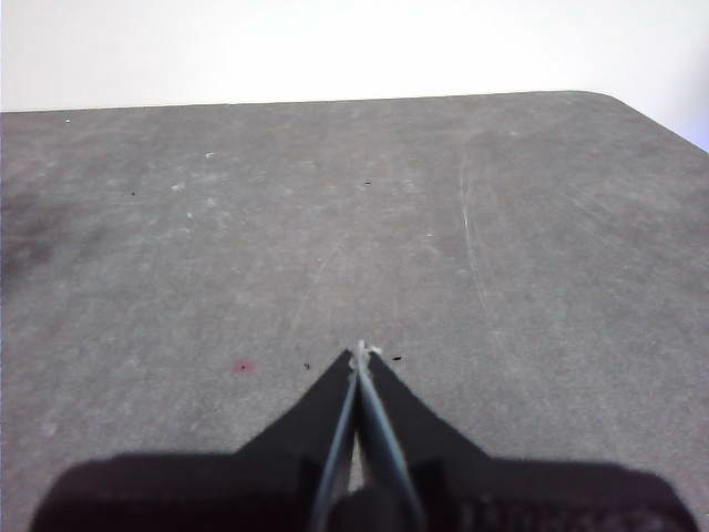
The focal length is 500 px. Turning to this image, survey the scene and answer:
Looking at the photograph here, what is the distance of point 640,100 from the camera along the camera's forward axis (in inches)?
29.66

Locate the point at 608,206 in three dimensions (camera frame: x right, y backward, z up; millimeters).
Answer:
(219, -449, 52)

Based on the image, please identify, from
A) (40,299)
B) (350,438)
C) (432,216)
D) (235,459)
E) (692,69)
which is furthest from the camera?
(692,69)

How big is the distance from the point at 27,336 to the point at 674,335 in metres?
0.402

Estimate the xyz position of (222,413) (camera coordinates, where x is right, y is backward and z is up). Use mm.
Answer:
(-74, -264, -79)

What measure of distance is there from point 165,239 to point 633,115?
0.599m

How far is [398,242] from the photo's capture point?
0.405 m

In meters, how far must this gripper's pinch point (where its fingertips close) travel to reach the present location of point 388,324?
0.189

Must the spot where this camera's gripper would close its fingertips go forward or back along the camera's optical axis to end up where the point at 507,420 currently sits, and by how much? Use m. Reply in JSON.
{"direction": "forward", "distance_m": 0.125}

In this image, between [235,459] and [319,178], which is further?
[319,178]

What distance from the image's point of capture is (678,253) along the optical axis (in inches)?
15.15

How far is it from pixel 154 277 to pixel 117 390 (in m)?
0.108

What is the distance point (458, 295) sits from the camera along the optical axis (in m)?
0.345

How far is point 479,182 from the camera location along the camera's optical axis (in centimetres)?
49.6

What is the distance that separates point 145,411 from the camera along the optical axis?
0.265 metres

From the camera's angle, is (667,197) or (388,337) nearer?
(388,337)

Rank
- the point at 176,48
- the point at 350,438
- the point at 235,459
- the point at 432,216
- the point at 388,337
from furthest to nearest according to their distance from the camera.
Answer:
the point at 176,48
the point at 432,216
the point at 388,337
the point at 350,438
the point at 235,459

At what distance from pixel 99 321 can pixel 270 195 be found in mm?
202

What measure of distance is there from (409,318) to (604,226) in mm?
208

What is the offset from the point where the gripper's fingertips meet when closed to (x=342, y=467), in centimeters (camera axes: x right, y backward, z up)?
(-0.4, 3.4, -1.5)

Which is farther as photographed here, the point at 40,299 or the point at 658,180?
the point at 658,180

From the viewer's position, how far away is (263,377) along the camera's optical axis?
0.934 ft

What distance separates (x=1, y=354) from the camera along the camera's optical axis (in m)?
0.300

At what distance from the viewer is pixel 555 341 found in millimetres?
307

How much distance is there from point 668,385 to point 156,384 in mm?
284

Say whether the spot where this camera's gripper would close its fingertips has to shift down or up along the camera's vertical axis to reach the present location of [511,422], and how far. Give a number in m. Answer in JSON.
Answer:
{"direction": "down", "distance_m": 0.056}

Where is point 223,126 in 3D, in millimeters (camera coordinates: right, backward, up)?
(-181, -645, 177)
